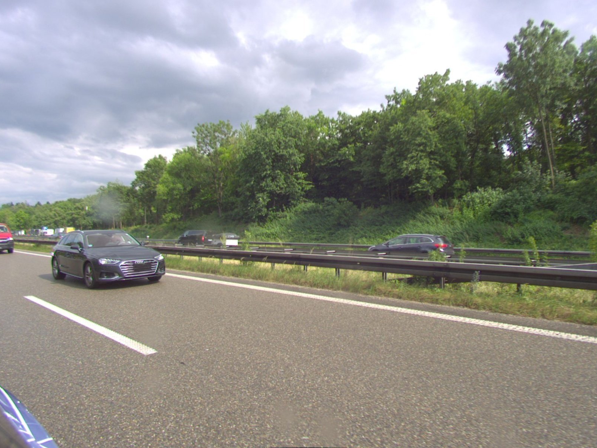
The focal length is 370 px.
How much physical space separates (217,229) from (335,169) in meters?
20.2

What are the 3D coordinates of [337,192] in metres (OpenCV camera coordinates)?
(5.74, -4.43, 53.94)

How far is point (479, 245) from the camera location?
15676 mm

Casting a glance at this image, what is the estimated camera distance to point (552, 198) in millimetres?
29338

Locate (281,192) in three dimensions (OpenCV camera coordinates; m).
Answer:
(-2.41, -4.24, 52.37)

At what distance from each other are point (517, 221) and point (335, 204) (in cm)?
2042

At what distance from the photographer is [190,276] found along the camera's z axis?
11.7 meters

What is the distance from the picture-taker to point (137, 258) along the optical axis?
35.2 ft

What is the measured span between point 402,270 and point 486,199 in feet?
95.1

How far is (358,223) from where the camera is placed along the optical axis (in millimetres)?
39682

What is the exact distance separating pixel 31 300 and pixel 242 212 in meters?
43.9

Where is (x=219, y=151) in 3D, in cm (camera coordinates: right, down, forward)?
(-1172, -1046, 5591)

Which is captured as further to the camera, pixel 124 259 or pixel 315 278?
pixel 124 259

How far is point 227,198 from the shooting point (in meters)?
61.3

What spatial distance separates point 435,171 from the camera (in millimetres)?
33983

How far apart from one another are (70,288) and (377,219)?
106ft

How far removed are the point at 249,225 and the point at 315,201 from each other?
32.4ft

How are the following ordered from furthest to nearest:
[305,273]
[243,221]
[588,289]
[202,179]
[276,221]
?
1. [202,179]
2. [243,221]
3. [276,221]
4. [305,273]
5. [588,289]

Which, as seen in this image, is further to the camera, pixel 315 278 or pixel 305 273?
pixel 305 273

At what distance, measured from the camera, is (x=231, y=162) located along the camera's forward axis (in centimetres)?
5838

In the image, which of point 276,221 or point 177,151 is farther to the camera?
point 177,151

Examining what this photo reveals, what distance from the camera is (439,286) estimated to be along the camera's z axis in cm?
764

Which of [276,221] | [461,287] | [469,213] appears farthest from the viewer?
[276,221]
